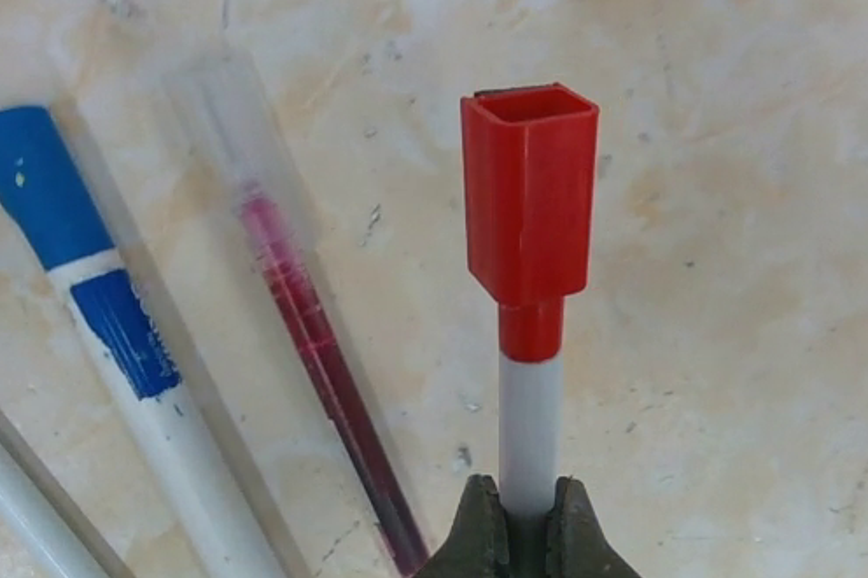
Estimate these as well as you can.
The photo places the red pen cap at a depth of 8 cm.
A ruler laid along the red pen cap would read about 3 cm.
